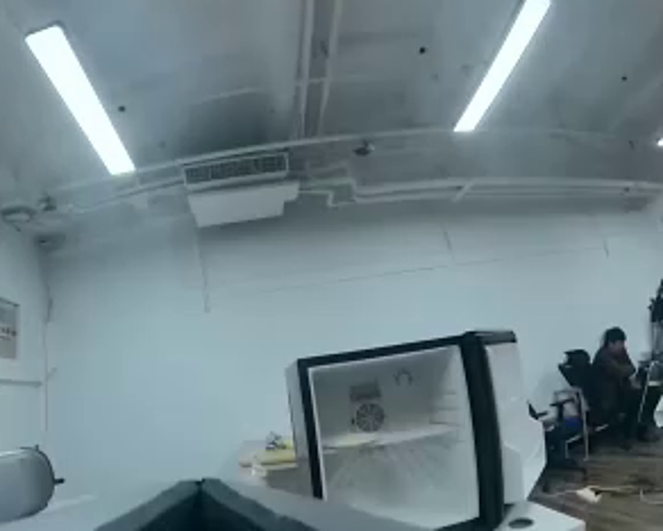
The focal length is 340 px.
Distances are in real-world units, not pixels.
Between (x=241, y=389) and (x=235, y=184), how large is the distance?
5.750 feet

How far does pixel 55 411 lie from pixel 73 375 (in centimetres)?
40.5

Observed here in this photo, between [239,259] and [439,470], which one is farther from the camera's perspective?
[239,259]

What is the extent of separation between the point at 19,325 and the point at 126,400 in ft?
4.01

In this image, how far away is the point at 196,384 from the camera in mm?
2698

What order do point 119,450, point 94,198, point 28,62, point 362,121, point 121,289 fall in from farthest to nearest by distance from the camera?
point 362,121, point 121,289, point 94,198, point 119,450, point 28,62

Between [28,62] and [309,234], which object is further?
[309,234]

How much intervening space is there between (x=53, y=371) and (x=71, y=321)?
21.06 inches

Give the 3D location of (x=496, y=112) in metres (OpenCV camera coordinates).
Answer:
(1.781, -1.589, 3.652)

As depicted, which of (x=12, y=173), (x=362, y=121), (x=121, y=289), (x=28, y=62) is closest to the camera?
(x=28, y=62)

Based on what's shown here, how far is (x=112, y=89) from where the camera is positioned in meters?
2.01

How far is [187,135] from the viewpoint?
2722 millimetres

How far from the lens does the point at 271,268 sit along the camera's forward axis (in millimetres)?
3234

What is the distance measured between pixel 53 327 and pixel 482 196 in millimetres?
4633

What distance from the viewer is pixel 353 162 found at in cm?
337.6

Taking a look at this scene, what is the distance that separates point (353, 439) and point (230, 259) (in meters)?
2.63

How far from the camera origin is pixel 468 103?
8.060 ft

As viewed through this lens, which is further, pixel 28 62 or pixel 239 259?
pixel 239 259

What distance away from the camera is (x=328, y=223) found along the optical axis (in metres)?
3.51

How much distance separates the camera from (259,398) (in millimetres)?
2791

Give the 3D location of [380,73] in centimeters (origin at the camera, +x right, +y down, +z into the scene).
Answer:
(49.0, -163.2, 295.8)

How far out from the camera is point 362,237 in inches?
138.84

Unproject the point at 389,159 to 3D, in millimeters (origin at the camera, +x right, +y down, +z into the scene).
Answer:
(598, -1043, 3576)
